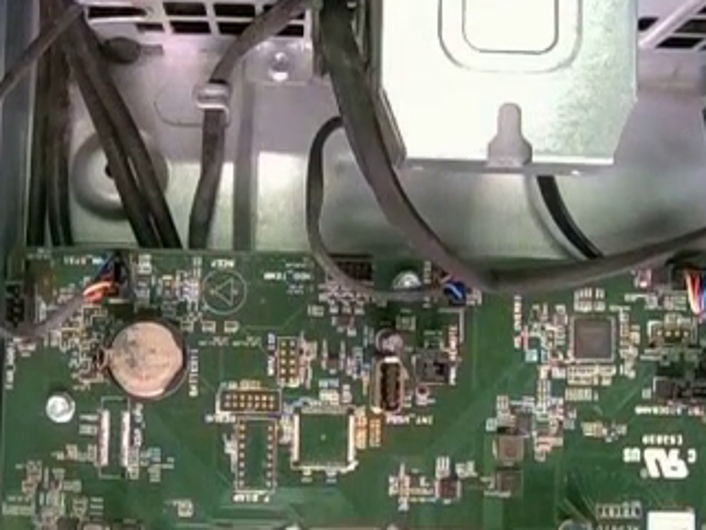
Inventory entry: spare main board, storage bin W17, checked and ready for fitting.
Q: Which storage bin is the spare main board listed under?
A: Bin W17
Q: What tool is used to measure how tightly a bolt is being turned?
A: A torque wrench
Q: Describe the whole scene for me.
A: This is the inside of a metal computer-style case, with a green circuit board filling the lower part of the view. Dark sleeved cables run down and across from the top, and a silver metal box or bracket sits at the upper right. A round, silvery coin cell is on the left side of the board.
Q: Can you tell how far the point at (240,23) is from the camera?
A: About 24.3 centimetres
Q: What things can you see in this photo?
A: A green circuit board, a round coin cell battery, several dark cables, small connectors and chips, and a silver metal bracket or cage.
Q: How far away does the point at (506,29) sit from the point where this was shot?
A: About 16.6 centimetres
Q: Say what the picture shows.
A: It shows a close view of the inside of an electronic device, with a green circuit board below dark cables and a silver metal housing.
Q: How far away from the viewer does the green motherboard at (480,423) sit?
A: About 24.1 centimetres
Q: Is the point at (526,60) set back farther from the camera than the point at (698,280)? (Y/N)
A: N
